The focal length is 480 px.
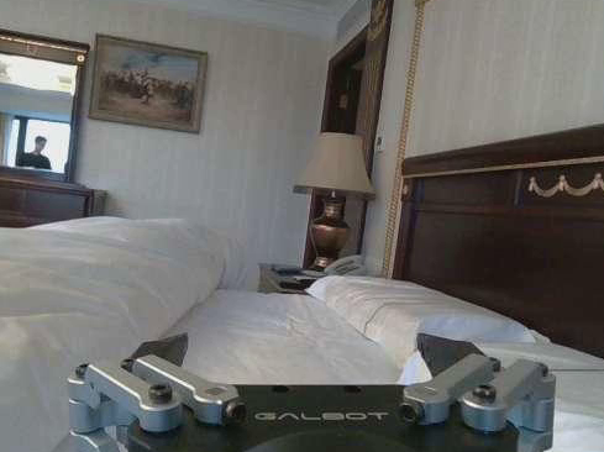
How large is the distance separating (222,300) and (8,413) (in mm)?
1153

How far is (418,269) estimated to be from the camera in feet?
6.491

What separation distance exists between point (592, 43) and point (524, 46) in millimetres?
286

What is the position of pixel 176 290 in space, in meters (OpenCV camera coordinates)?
(-0.300, 0.154, 1.135)

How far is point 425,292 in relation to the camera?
5.422ft

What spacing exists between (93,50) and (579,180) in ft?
10.750

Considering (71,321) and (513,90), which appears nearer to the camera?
(71,321)

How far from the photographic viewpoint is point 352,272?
216.9 cm

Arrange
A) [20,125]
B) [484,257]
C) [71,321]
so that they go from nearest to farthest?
[71,321] < [484,257] < [20,125]

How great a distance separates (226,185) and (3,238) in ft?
9.507

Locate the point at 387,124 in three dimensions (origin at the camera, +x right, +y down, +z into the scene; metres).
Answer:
(0.438, -0.530, 2.538)

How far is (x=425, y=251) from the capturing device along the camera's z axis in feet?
6.363

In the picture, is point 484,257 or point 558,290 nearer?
point 558,290

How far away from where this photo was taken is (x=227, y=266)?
5.759ft

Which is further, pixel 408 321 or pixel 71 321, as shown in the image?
pixel 408 321

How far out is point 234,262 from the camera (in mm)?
1777

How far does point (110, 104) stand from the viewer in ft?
11.251

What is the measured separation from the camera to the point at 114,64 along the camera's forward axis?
3418 millimetres

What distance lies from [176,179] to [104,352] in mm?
2996

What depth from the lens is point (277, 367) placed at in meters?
1.019

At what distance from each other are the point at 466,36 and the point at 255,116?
2046 mm

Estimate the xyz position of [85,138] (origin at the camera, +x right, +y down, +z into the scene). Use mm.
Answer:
(-1559, -628, 3410)

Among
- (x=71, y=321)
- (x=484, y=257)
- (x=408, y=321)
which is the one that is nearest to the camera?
(x=71, y=321)
